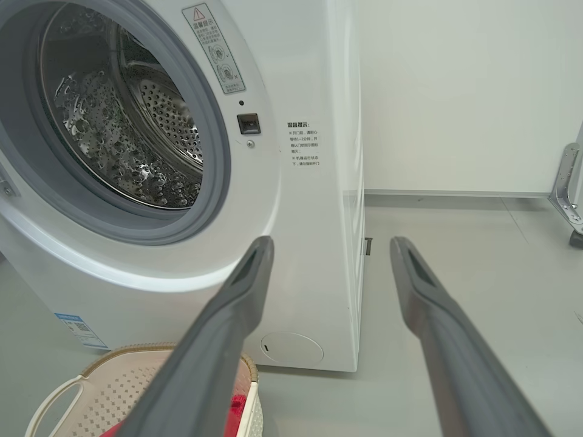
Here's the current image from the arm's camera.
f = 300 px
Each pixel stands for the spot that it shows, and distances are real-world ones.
The estimated distance from the point at (54, 49) to the point at (575, 79) is 1020 millimetres.
From the camera's viewpoint, the closer of the point at (132, 383) and the point at (54, 49) is the point at (54, 49).
The point at (453, 101) lies at roughly 728 millimetres from the camera.
